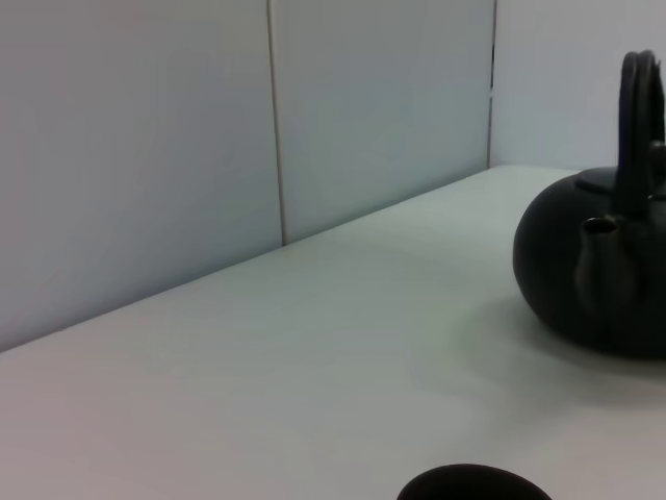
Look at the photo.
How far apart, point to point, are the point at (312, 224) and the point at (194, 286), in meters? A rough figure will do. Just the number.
0.15
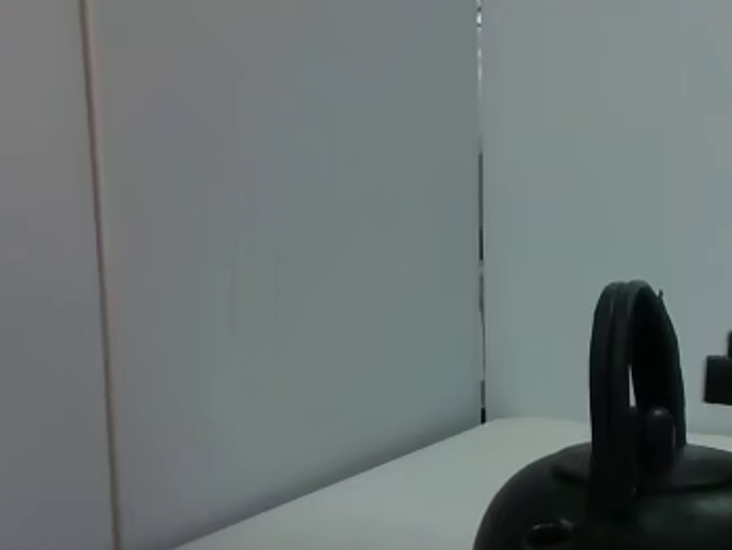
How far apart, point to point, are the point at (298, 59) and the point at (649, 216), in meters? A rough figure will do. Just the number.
0.29
